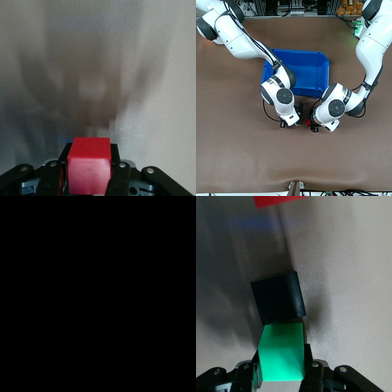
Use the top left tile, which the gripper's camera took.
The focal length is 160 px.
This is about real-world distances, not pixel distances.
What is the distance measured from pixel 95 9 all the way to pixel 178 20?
7.2 centimetres

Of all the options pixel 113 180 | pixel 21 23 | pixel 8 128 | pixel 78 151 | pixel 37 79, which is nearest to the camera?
pixel 113 180

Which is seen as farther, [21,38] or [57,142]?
[57,142]

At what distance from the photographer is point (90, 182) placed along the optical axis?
112mm

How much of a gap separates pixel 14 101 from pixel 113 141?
12.5 centimetres

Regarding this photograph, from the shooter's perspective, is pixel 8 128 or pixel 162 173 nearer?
pixel 162 173

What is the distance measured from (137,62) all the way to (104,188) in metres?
0.113

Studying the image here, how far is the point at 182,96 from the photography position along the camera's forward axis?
16.1 centimetres

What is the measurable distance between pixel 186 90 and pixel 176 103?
0.017 meters

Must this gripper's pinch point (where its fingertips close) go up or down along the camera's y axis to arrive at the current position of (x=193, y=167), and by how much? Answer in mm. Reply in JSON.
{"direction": "down", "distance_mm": 24}

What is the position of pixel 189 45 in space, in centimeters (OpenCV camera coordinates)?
(8.3, -4.7, 14.1)

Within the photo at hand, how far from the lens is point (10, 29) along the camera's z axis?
0.151m

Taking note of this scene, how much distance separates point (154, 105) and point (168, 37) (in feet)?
0.224

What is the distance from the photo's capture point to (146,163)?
7.89 inches

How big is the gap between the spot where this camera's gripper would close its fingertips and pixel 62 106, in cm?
6.6

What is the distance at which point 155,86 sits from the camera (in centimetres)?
16.1

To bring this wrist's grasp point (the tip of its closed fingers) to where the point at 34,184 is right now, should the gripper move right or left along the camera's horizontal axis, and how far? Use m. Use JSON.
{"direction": "left", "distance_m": 0.036}

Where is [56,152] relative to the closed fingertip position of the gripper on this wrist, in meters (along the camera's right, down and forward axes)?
(-0.048, 0.007, 0.041)

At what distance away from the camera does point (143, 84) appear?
162mm

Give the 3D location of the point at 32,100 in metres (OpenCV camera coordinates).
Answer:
(-0.074, 0.003, 0.181)

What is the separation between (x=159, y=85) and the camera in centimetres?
16.0

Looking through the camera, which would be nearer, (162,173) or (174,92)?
(162,173)

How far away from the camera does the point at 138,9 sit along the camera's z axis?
0.134m

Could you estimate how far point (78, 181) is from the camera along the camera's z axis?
0.113 metres

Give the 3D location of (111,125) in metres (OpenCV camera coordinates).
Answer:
(0.015, 0.032, 0.183)

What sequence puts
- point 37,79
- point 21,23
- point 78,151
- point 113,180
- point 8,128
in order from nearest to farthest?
point 113,180 → point 78,151 → point 21,23 → point 37,79 → point 8,128

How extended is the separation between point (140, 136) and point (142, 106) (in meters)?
0.039
